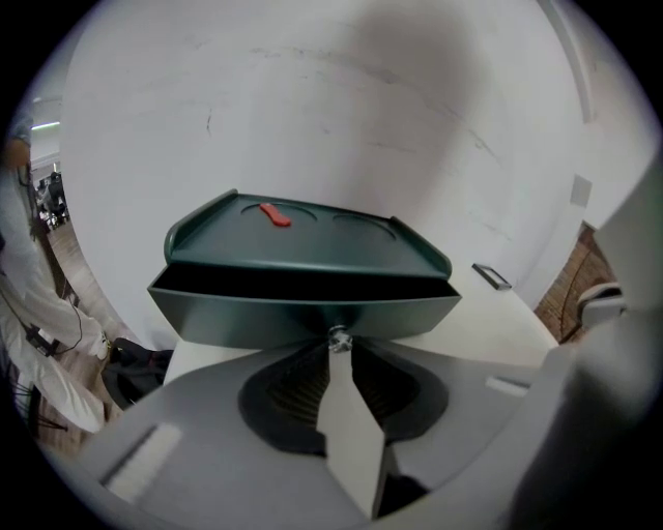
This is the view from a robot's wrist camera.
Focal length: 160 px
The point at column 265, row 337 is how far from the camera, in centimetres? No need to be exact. The depth is 11 centimetres.
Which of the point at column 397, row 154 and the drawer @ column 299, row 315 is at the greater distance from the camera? It's the point at column 397, row 154.
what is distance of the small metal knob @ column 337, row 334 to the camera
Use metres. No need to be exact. Roughly 0.10 metres from the viewpoint.
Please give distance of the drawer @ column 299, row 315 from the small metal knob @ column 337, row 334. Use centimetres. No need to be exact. Estimated: 3 centimetres.
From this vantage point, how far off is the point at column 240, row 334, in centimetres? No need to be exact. Maybe 10 centimetres.
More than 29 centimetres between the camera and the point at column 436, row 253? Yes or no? no
